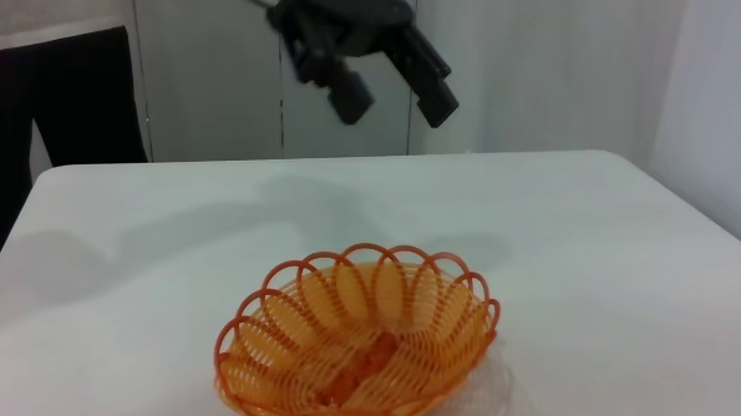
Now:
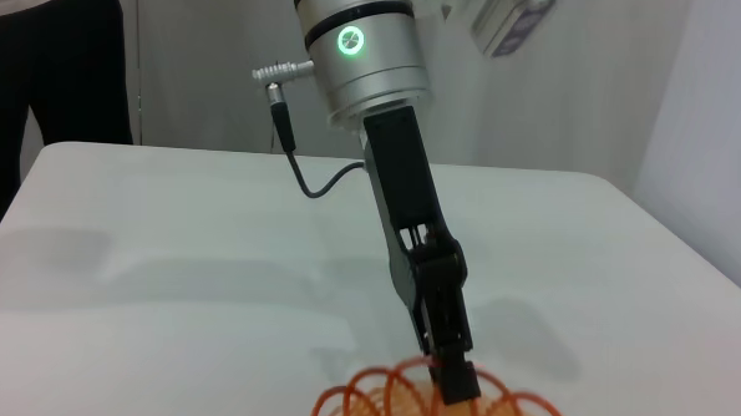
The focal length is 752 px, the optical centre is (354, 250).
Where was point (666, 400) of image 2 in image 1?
[693, 392]
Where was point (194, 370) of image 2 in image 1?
[200, 395]
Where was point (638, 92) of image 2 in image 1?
[647, 67]
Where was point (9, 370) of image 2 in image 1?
[11, 409]
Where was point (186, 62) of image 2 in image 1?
[188, 69]
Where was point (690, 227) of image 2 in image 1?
[710, 203]
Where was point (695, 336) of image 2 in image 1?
[720, 321]
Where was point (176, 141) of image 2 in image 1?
[184, 149]
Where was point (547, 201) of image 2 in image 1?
[559, 187]
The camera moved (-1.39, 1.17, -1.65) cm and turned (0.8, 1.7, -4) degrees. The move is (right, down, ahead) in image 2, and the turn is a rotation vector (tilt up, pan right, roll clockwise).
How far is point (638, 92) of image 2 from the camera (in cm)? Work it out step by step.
In image 1: (647, 67)
Lens distortion: small
Without the rotation = (647, 67) rotated by (-0.8, -1.7, 4) degrees = (632, 100)
Shift in y = 100 - 92 = 8 px, too small to triangulate
Depth by eye: about 87.6 cm
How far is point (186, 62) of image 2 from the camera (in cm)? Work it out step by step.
In image 1: (188, 69)
Lens distortion: small
Without the rotation = (188, 69) rotated by (-0.8, -1.7, 4) degrees = (178, 67)
Shift in x = 178 - 186 = -8 px, too small to triangulate
Depth by eye: about 149.2 cm
